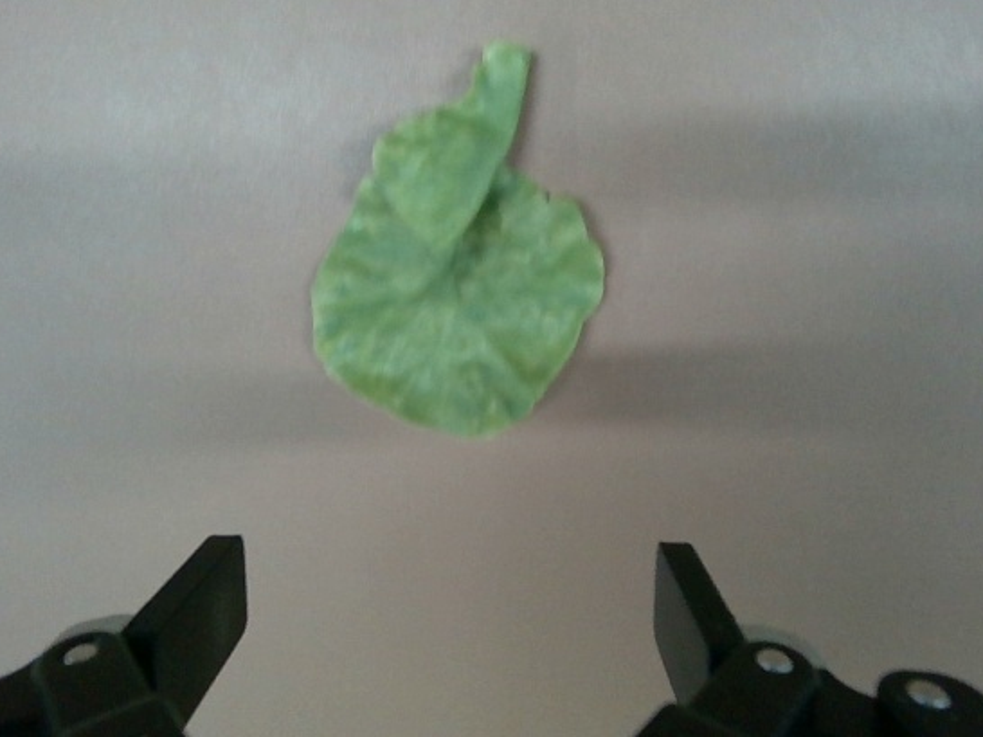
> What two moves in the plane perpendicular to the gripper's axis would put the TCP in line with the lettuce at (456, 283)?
left 0.2 in and up 2.5 in
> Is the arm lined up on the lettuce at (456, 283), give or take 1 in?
no
